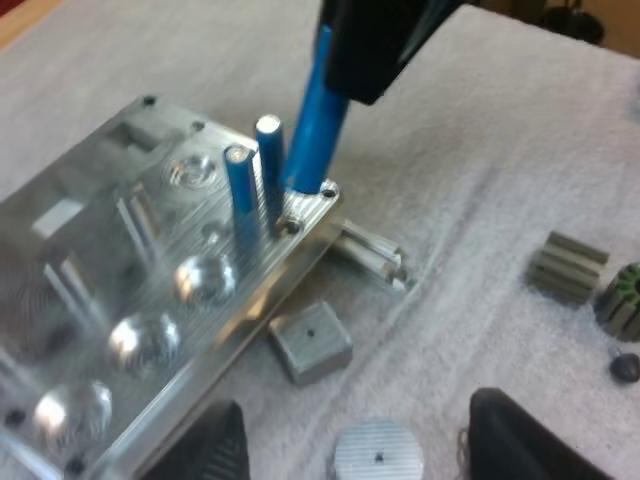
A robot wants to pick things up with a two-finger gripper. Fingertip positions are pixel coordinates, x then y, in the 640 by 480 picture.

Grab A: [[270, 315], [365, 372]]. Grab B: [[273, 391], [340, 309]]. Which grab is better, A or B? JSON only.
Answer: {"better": "B", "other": "blocked"}

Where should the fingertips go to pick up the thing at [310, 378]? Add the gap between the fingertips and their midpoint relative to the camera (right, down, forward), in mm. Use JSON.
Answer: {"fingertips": [[292, 406], [332, 302]], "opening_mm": 78, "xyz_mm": [-12, 66, 397]}

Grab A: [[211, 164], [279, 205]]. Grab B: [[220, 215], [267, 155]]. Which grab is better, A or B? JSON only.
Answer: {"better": "A", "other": "blocked"}

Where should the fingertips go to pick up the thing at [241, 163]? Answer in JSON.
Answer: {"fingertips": [[221, 179], [264, 194]]}

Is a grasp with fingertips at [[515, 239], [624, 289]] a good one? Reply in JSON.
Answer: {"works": false, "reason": "blocked"}

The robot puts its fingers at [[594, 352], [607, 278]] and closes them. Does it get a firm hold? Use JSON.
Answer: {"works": false, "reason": "slips"}

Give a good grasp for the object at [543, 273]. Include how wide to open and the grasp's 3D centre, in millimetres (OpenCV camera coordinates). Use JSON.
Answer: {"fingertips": [[508, 301], [602, 246]], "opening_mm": 89, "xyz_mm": [158, 16, 432]}

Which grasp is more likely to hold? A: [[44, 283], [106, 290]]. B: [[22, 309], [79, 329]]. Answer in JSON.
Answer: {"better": "A", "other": "slips"}

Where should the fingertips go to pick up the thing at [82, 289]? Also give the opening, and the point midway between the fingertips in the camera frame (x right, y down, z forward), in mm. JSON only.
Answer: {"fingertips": [[47, 319], [103, 258]], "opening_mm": 46, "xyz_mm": [-146, 21, 351]}

